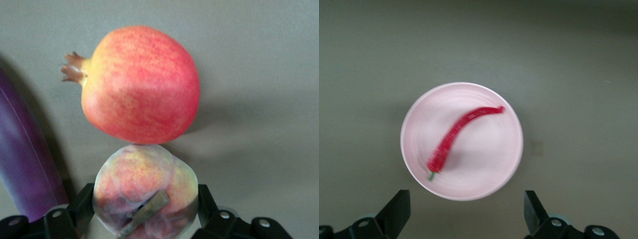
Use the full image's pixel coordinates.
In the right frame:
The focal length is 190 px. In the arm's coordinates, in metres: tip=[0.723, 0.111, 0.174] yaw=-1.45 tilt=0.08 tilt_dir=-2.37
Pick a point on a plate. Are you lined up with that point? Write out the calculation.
Plate: at (503, 164)
Spot straight below the gripper: (469, 142)
Error right in the image ≈ 0.060 m
Error up in the image ≈ -0.040 m
Image right, in the arm's axes = (cos(yaw), sin(yaw)) = (cos(-1.45), sin(-1.45)) = (0.121, -0.993)
Image up, in the arm's axes = (-sin(yaw), cos(yaw)) = (0.993, 0.121)
Move = error right × image right + error up × image up = 0.060 × (0.121, -0.993) + (-0.040) × (0.993, 0.121) = (-0.032, -0.064) m
Target = tip + move = (0.723, 0.111) + (-0.032, -0.064) = (0.691, 0.047) m
Distance to move = √((-0.032)² + (-0.064)²) = 0.072 m
Lined up (within 0.02 m)? 0.072 ≥ 0.02, so no
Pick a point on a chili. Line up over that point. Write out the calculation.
Chili: at (452, 132)
Spot straight below the gripper: (469, 142)
Error right in the image ≈ -0.027 m
Error up in the image ≈ 0.018 m
Image right, in the arm's axes = (cos(yaw), sin(yaw)) = (cos(-1.45), sin(-1.45)) = (0.121, -0.993)
Image up, in the arm's axes = (-sin(yaw), cos(yaw)) = (0.993, 0.121)
Move = error right × image right + error up × image up = -0.027 × (0.121, -0.993) + 0.018 × (0.993, 0.121) = (0.015, 0.029) m
Target = tip + move = (0.723, 0.111) + (0.015, 0.029) = (0.738, 0.140) m
Distance to move = √(0.015² + 0.029²) = 0.033 m
Lined up already (within 0.02 m)? 0.033 ≥ 0.02, so no
